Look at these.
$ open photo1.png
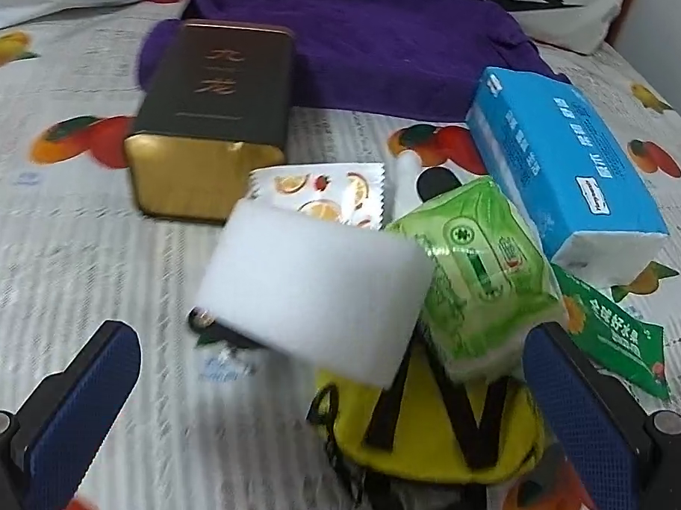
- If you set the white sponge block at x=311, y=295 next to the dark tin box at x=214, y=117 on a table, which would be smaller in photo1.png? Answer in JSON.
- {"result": "white sponge block"}
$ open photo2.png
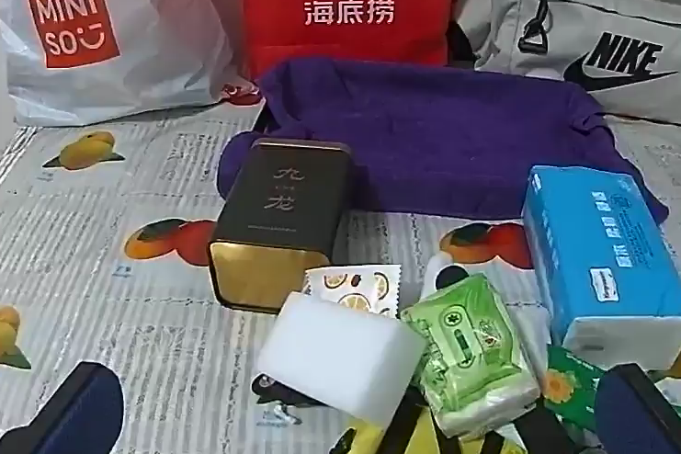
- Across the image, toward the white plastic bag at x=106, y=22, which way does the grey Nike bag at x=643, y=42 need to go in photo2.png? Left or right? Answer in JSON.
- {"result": "left"}
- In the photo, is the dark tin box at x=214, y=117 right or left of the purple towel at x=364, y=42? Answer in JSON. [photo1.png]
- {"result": "left"}
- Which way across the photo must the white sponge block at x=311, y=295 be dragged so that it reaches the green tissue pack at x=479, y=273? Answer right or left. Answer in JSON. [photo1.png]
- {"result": "right"}
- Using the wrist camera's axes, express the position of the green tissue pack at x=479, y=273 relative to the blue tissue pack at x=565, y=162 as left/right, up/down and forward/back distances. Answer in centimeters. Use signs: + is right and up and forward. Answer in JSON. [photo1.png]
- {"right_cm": -8.0, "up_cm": -5.0, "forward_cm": -7.5}
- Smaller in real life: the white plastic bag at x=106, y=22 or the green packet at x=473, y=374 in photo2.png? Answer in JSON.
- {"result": "green packet"}
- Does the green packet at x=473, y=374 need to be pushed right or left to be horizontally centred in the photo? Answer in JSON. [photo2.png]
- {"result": "left"}
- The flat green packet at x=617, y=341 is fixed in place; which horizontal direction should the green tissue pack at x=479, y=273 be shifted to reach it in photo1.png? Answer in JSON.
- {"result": "right"}
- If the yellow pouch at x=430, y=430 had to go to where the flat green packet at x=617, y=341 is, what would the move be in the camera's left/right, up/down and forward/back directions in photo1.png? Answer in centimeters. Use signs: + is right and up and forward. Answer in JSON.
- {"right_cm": 10.4, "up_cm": 2.2, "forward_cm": 2.4}
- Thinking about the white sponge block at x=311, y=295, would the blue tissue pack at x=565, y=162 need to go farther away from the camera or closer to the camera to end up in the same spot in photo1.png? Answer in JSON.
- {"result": "closer"}
